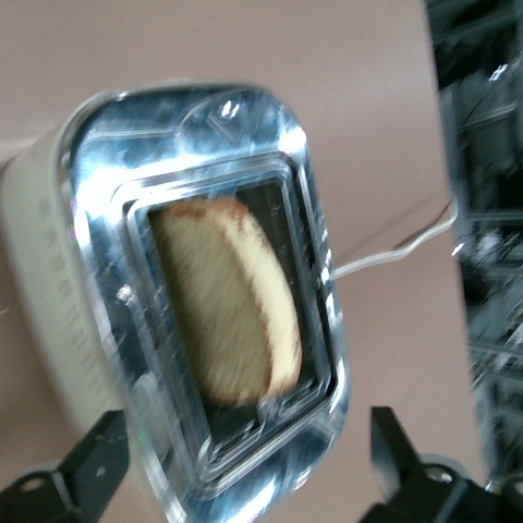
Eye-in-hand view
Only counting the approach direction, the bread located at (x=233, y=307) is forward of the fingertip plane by 3 centimetres.
